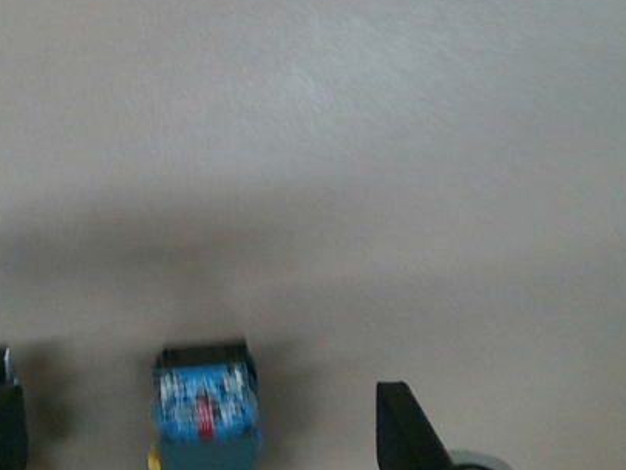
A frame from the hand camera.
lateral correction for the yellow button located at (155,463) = left
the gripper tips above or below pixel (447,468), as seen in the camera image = above
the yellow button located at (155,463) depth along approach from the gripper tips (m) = 0.040
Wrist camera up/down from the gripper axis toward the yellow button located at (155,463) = down
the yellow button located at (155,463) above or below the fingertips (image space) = below
